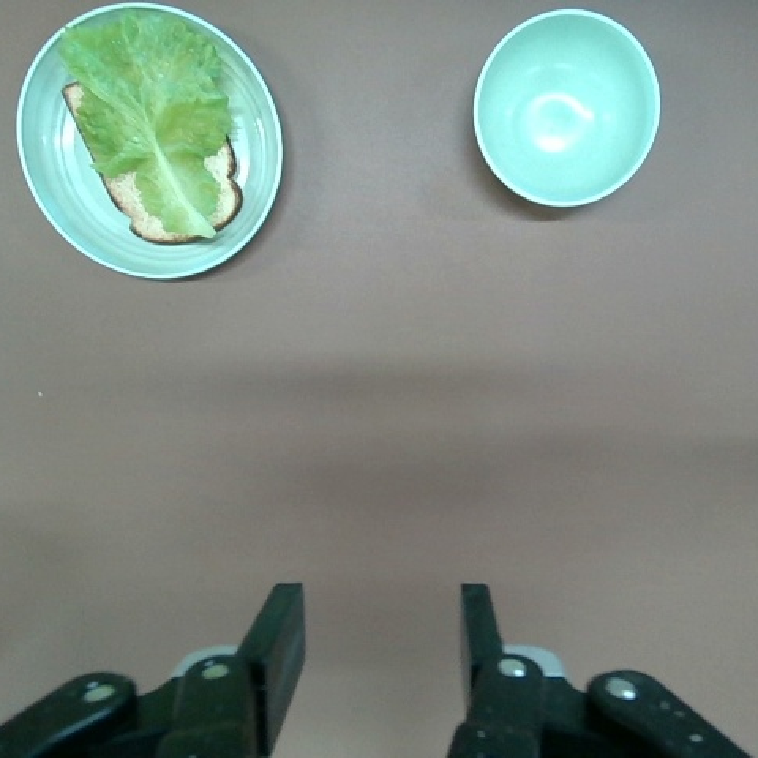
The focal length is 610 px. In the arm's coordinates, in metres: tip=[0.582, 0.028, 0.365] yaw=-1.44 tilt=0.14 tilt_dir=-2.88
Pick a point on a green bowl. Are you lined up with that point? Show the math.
Green bowl: at (566, 98)
Spot straight below the gripper: (397, 360)
Error right in the picture ≈ 0.138 m
Error up in the picture ≈ 0.206 m
Picture right, in the arm's axes = (cos(yaw), sin(yaw)) = (cos(-1.44), sin(-1.44)) = (0.130, -0.991)
Picture up, in the arm's axes = (-sin(yaw), cos(yaw)) = (0.991, 0.130)
Move = error right × picture right + error up × picture up = 0.138 × (0.130, -0.991) + 0.206 × (0.991, 0.130) = (0.222, -0.110) m
Goal = tip + move = (0.582, 0.028) + (0.222, -0.110) = (0.804, -0.082) m
Length of the move = √(0.222² + (-0.110)²) = 0.248 m
Lined up (within 0.02 m)? 0.248 ≥ 0.02, so no
